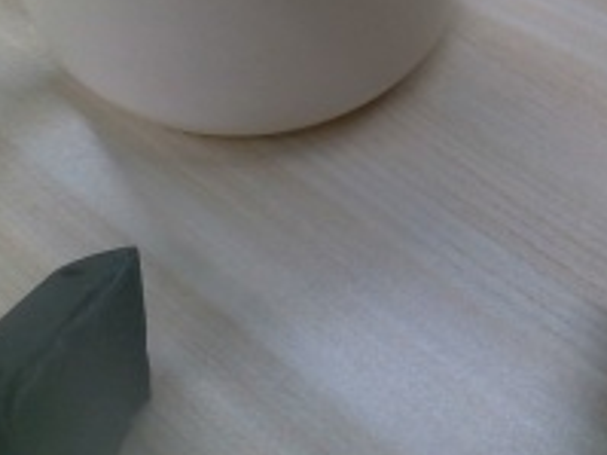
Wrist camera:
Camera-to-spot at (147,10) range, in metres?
0.105
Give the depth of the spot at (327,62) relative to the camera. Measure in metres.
0.116
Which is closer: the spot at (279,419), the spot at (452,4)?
spot at (279,419)
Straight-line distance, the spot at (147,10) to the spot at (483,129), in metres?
0.065
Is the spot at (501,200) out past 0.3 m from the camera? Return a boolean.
False
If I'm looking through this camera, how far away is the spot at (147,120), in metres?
0.134
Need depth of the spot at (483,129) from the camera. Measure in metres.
0.127
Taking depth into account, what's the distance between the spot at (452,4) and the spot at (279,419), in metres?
0.089
